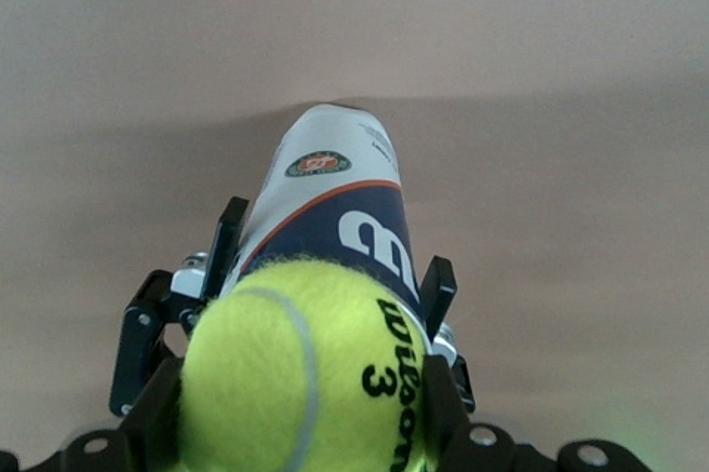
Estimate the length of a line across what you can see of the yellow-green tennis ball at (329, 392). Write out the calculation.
Real size ≈ 5.5 cm
Edge pixels: (182, 392), (421, 392)
Size in pixels = 421 − 182 = 239 px
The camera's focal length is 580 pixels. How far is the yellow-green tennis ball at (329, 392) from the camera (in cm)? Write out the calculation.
Distance from the camera = focal length × real size / size in pixels = 580 × 5.5 / 239 = 13.3 cm
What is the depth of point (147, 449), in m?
0.118
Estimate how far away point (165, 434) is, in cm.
12.9
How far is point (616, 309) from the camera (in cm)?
42.3
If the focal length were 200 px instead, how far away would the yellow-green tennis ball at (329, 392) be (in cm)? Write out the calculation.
Distance from the camera = focal length × real size / size in pixels = 200 × 5.5 / 239 = 4.6 cm
